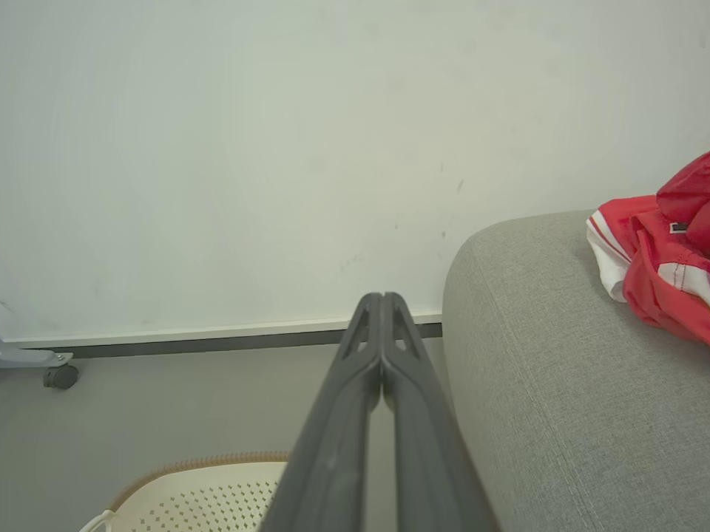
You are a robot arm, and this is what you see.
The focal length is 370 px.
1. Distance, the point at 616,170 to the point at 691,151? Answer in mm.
126 millimeters
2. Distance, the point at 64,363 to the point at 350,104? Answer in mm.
841 millimeters
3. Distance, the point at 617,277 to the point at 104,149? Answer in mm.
816 millimeters
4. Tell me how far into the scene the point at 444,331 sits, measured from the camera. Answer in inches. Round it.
22 inches
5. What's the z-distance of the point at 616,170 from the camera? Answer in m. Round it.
0.58 meters
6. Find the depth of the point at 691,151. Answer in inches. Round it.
22 inches
